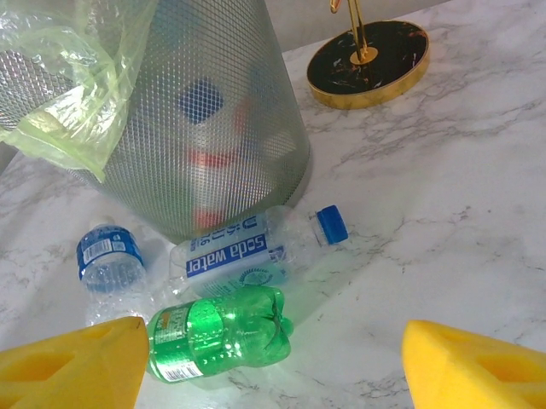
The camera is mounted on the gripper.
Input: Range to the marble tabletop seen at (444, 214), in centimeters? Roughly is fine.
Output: 29
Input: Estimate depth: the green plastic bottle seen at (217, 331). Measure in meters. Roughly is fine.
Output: 0.25
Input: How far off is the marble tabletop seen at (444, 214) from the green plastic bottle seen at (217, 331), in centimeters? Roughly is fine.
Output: 21
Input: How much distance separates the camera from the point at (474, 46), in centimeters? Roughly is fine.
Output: 39
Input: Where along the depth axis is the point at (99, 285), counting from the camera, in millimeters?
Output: 344
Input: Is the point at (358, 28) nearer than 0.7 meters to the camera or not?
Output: Yep
